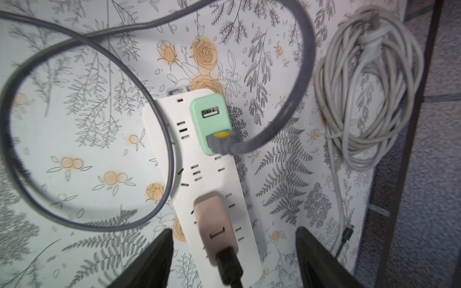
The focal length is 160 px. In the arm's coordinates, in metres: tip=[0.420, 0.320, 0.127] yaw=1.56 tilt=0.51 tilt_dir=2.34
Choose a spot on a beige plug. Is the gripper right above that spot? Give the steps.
Beige plug: pixel (210, 211)
Spot straight below the gripper: (210, 197)
Error right in the picture ≈ -0.004 m
Error up in the picture ≈ -0.006 m
Picture right, in the arm's axes = (cos(yaw), sin(yaw)) = (cos(1.56), sin(1.56)) = (0.011, 1.000)
Picture up, in the arm's axes = (-sin(yaw), cos(yaw)) = (-1.000, 0.011)
Move = error right × picture right + error up × picture up = -0.004 × (0.011, 1.000) + (-0.006) × (-1.000, 0.011) = (0.006, -0.004) m
New position = tip + move = (0.420, 0.320) + (0.006, -0.004) = (0.426, 0.316) m
Length of the move = √(0.006² + (-0.004)²) = 0.007 m
Lined up (within 0.02 m)? 0.007 < 0.02, so yes
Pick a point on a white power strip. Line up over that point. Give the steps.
White power strip: pixel (205, 174)
Spot straight below the gripper: (210, 197)
Error right in the picture ≈ 0.000 m
Error up in the picture ≈ 0.015 m
Picture right, in the arm's axes = (cos(yaw), sin(yaw)) = (cos(1.56), sin(1.56)) = (0.011, 1.000)
Picture up, in the arm's axes = (-sin(yaw), cos(yaw)) = (-1.000, 0.011)
Move = error right × picture right + error up × picture up = 0.000 × (0.011, 1.000) + 0.015 × (-1.000, 0.011) = (-0.015, 0.000) m
New position = tip + move = (0.420, 0.320) + (-0.015, 0.000) = (0.405, 0.320) m
Length of the move = √((-0.015)² + 0.000²) = 0.015 m
Lined up already (within 0.02 m)? 0.015 < 0.02, so yes
